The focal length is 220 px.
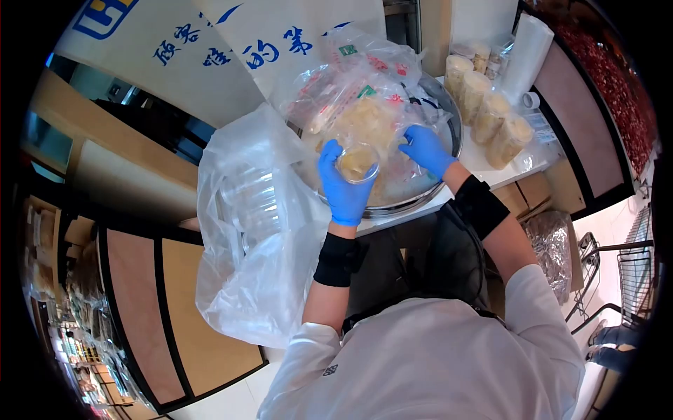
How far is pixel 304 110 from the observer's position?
1.809 feet

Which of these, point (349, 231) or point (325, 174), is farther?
point (349, 231)

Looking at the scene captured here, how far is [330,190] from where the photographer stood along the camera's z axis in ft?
1.217

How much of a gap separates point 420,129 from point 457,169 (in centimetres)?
12.3

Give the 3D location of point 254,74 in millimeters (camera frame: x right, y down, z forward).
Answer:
(-311, -485, 624)

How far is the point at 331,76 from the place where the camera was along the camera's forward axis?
54.5 centimetres

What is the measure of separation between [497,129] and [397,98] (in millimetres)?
296

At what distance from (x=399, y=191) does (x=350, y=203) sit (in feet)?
0.604

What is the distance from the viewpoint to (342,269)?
15.03 inches

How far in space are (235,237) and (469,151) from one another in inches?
25.19

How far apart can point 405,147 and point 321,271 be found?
0.312 meters

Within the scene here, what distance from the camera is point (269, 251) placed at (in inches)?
13.73

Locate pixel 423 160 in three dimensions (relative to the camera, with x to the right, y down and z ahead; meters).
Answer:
(0.163, -0.095, 0.395)

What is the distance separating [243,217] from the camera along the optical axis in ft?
1.707

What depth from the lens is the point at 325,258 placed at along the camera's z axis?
1.307 feet

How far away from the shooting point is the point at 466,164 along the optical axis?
1.556 ft

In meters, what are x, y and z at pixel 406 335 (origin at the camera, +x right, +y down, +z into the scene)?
(0.097, 0.187, 0.266)

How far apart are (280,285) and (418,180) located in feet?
1.270

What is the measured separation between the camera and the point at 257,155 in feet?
1.292
